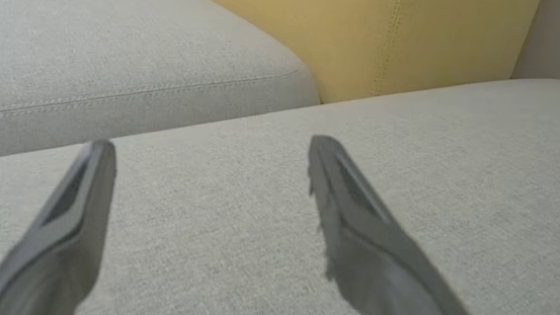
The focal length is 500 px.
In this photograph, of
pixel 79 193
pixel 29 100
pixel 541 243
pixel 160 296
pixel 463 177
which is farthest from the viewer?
pixel 29 100

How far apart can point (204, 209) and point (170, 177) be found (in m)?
0.040

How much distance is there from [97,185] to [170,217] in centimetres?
18.8

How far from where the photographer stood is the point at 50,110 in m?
0.463

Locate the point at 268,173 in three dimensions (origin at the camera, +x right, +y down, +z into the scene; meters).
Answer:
(-0.008, 0.010, 0.327)

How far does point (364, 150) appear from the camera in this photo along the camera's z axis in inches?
14.70

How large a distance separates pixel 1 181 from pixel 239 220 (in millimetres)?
151

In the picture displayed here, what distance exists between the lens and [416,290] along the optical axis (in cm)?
7.2

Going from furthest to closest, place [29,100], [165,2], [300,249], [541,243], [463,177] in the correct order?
[165,2]
[29,100]
[463,177]
[541,243]
[300,249]

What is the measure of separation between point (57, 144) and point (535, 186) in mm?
405

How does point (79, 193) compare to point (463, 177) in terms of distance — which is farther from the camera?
point (463, 177)

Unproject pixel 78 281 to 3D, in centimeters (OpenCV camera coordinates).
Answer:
(-3.3, 2.0, 7.9)

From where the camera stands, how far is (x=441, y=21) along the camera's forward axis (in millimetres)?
641

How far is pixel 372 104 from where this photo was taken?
0.480 meters

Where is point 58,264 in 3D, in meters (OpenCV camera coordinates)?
(-0.034, 0.016, 0.073)

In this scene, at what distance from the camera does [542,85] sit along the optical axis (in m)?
0.631

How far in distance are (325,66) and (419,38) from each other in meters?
0.130

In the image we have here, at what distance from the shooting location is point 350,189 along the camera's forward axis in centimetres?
9.0

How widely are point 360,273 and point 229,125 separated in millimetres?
333

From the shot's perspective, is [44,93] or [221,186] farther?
[44,93]

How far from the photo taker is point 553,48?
77.4 centimetres

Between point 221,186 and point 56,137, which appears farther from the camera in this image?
point 56,137

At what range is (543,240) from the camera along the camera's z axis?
0.996 ft
